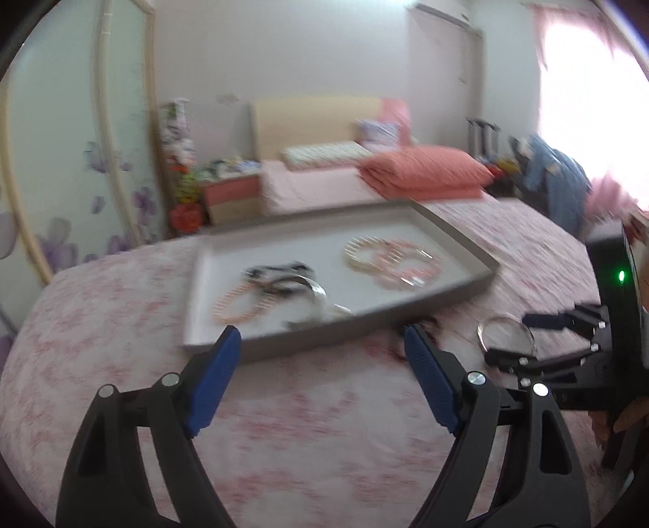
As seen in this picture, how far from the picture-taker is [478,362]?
0.175 meters

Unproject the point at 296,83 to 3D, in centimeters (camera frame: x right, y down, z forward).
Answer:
(-23.2, -155.1, 171.9)

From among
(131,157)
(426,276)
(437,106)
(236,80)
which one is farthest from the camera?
(437,106)

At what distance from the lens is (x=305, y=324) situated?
0.222m

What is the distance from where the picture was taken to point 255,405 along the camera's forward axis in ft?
0.518

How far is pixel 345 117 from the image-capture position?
6.348 feet

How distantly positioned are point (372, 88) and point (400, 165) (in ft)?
4.570

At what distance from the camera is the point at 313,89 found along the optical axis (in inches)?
70.17

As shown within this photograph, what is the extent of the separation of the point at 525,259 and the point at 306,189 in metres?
1.241

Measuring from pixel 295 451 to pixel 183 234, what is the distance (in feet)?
6.331

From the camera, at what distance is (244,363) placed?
7.26 inches

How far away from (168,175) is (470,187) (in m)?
2.236

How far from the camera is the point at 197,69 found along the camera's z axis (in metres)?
1.380

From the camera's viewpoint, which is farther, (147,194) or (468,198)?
(147,194)

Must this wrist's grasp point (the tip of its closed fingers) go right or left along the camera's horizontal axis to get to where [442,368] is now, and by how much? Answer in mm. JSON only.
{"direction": "right", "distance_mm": 42}

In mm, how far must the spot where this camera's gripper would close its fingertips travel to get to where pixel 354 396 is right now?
73

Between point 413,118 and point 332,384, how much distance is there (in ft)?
8.910

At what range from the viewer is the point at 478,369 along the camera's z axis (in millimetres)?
169

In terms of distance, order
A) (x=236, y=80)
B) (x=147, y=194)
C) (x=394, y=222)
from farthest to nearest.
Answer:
(x=236, y=80) > (x=147, y=194) > (x=394, y=222)

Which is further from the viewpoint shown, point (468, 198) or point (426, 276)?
point (468, 198)

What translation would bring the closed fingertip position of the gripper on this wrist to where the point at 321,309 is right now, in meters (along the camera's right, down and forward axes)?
(-0.002, 0.008, 0.106)

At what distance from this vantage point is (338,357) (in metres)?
0.193

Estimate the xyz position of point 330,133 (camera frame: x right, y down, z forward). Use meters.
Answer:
(0.062, -1.163, 1.983)

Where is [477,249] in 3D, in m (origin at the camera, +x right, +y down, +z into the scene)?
(0.187, -0.018, 0.263)

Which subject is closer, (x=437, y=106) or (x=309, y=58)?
(x=309, y=58)

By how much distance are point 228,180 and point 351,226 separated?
1.647 metres

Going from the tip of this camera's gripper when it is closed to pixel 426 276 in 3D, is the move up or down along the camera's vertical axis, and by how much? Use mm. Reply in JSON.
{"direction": "up", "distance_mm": 22}
